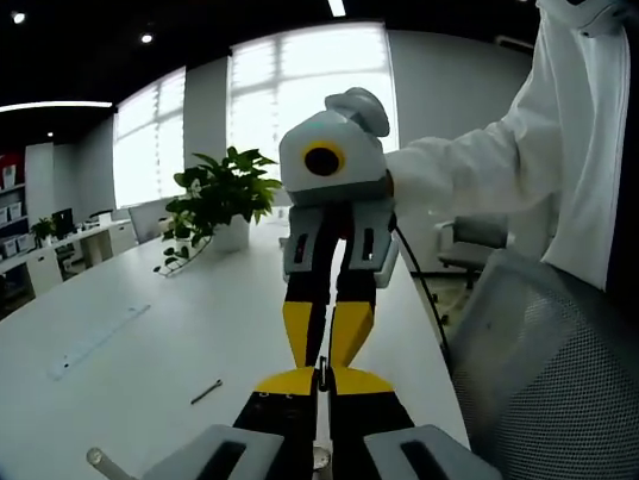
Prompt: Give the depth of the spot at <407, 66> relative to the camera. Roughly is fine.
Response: Around 1.9 m

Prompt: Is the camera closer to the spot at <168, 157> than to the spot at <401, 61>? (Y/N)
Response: N

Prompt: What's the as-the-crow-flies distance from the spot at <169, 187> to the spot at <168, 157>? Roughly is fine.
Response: Around 0.4 m

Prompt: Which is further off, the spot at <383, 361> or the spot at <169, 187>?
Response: The spot at <169, 187>

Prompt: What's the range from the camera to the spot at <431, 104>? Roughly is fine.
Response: Around 2.0 m

